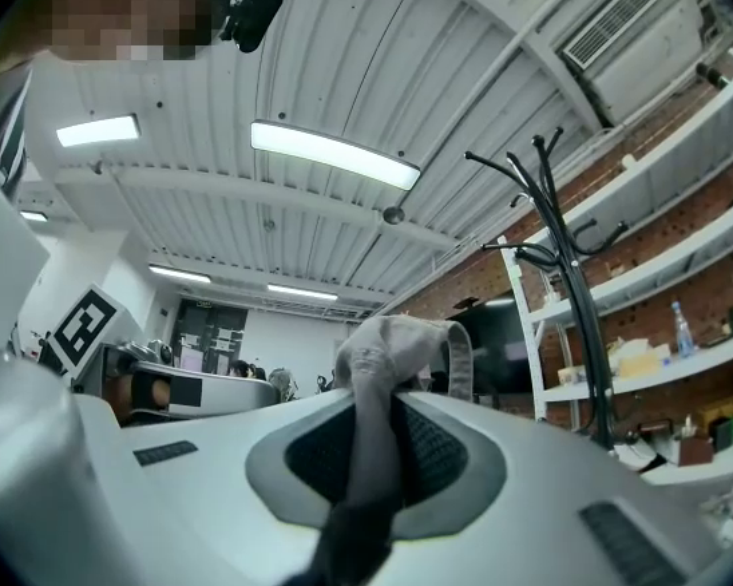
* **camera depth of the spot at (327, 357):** 457 cm
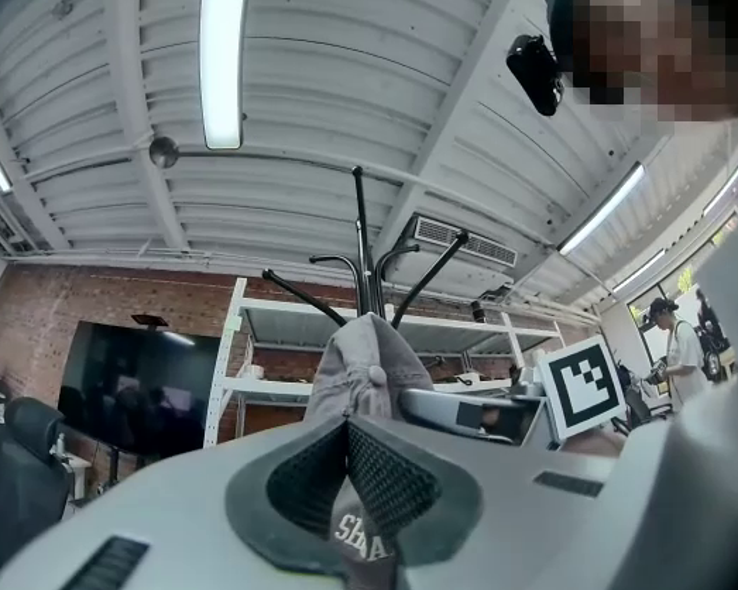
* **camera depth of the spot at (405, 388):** 20 cm
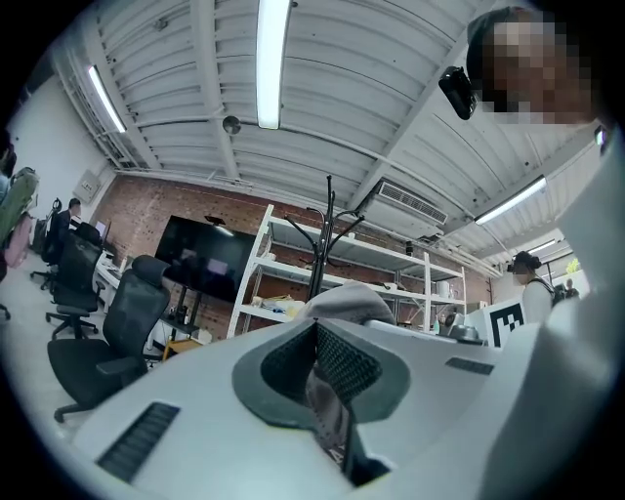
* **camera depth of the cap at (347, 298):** 16 cm
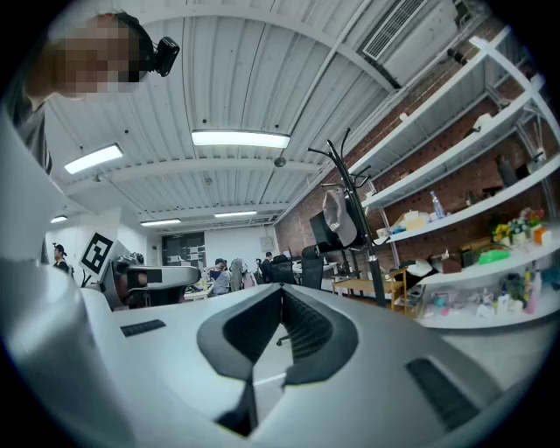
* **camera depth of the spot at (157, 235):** 388 cm
